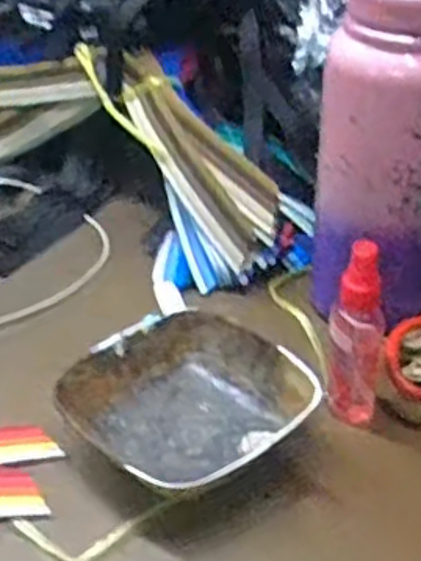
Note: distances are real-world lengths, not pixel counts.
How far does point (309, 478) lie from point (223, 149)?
268 mm

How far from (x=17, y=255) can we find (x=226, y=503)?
0.288 meters

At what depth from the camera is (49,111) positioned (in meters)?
0.782

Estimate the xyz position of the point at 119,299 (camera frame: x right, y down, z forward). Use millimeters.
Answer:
(-66, 14, 652)

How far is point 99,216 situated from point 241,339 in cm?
23.5

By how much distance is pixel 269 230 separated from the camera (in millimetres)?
640

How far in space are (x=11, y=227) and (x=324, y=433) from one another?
12.64 inches

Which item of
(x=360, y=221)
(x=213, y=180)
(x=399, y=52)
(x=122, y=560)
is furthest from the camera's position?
(x=213, y=180)

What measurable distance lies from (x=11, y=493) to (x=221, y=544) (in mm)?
120

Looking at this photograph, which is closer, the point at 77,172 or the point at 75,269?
the point at 75,269

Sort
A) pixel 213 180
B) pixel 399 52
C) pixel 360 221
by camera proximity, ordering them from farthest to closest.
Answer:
pixel 213 180, pixel 360 221, pixel 399 52

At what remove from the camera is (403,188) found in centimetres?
54.7

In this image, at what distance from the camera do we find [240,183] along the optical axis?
2.130 ft

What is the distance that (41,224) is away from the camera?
2.380 ft

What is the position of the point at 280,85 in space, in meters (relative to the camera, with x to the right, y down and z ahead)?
(0.060, -0.164, 0.746)

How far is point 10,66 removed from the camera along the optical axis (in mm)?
796

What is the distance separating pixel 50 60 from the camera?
0.773 metres

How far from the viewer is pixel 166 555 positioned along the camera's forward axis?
1.502 feet

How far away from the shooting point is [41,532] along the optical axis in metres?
0.467

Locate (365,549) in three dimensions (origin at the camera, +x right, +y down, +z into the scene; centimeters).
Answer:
(8.5, 14.8, 46.5)

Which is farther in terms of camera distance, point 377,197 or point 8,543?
point 377,197

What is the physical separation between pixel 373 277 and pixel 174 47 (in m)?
0.326

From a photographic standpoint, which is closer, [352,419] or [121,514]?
[121,514]
